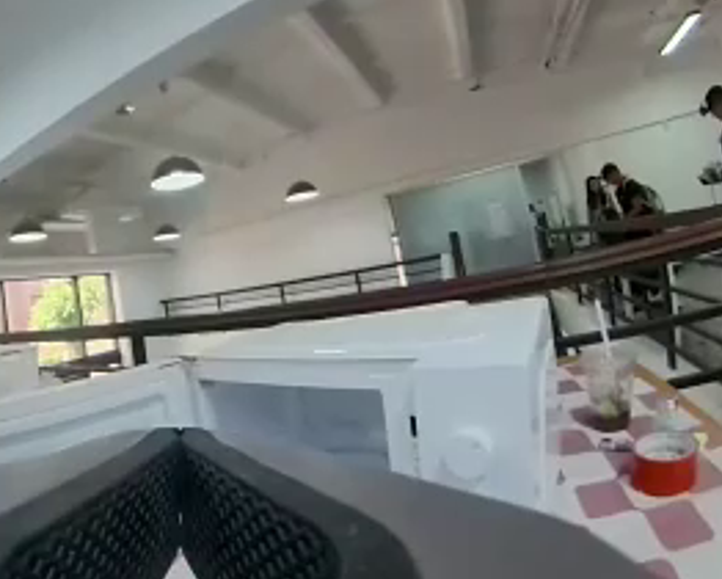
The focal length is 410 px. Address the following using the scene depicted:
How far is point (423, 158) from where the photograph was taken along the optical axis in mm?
5897

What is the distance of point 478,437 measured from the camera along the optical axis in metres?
0.36

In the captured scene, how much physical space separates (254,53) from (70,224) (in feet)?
10.69

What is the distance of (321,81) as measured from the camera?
506.7 cm

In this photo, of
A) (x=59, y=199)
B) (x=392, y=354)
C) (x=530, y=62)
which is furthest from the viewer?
(x=530, y=62)

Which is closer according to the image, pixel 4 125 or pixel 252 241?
pixel 4 125

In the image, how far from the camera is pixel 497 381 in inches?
14.11

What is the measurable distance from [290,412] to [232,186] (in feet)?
18.68

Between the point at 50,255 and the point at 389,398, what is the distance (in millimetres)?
5696

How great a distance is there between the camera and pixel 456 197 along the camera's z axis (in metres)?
6.05

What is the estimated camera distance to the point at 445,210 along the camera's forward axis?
20.052 feet

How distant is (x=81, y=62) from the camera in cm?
160.7

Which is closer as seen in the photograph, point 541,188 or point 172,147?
point 172,147

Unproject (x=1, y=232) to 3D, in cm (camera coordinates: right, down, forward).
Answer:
(-460.2, -60.3, 403.3)

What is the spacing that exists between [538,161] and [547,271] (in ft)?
16.70

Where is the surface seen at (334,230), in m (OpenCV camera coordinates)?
(-0.351, -0.838, 6.087)

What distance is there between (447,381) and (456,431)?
0.138 ft

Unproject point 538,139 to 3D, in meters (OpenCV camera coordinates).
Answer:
(2.418, -1.841, 5.530)

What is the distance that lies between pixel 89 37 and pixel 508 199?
5456 millimetres

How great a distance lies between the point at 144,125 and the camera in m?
4.41

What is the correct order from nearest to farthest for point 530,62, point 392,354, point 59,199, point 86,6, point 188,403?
point 392,354 → point 188,403 → point 86,6 → point 59,199 → point 530,62

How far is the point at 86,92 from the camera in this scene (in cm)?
161.3
